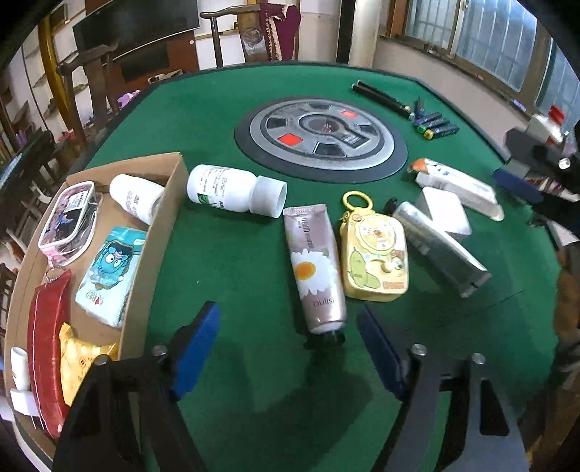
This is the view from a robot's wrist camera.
The spot at pixel (x=204, y=171) sits 164 millimeters from the camera.
The scene depth at the spot at pixel (x=237, y=116) is 285 millimeters.
Seen from the camera, the spot at pixel (x=397, y=110) lies at a depth of 311 millimeters.
Measured in 3D, the distance from the spot at pixel (x=335, y=243) to the spot at pixel (x=440, y=255) is 87 millimeters.
The distance from the camera to the spot at pixel (x=335, y=243) comes out to 159 millimeters.
In this image, the depth of the spot at pixel (x=440, y=255) is roughly 146 millimeters.
The distance of the spot at pixel (x=237, y=116) from the spot at pixel (x=397, y=110) is about 277 millimeters.
The spot at pixel (x=201, y=99) lies at roughly 337 millimeters from the camera.
